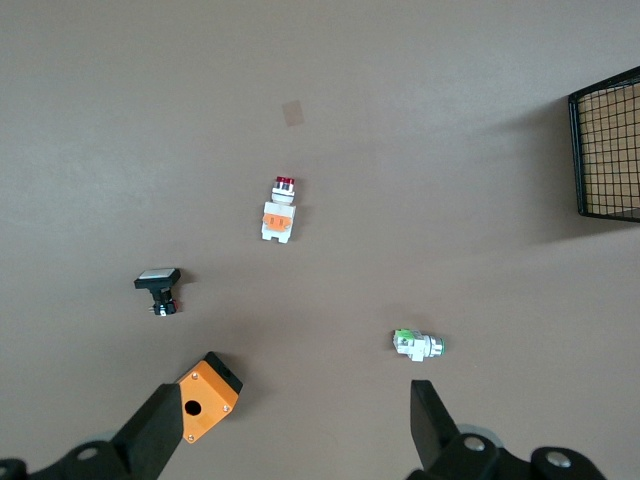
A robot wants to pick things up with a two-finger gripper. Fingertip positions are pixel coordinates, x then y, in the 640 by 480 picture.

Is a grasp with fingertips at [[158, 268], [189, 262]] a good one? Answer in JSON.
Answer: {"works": false, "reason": "finger_hits_object"}

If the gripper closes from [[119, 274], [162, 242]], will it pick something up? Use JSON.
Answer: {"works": false, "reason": "misses"}

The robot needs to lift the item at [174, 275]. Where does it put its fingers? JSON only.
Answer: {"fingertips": [[143, 265], [181, 317]]}

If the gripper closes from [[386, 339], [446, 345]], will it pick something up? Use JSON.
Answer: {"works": true}

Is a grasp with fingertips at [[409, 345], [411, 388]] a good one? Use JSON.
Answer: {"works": false, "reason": "finger_hits_object"}

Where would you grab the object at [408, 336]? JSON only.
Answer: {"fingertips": [[416, 366], [417, 316]]}

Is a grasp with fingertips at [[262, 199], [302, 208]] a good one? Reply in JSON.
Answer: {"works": true}

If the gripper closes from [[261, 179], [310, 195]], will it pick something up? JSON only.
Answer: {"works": true}

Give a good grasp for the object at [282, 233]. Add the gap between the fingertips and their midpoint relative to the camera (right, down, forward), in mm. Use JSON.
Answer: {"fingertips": [[259, 205], [303, 212]], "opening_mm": 59, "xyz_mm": [-54, -46, 510]}

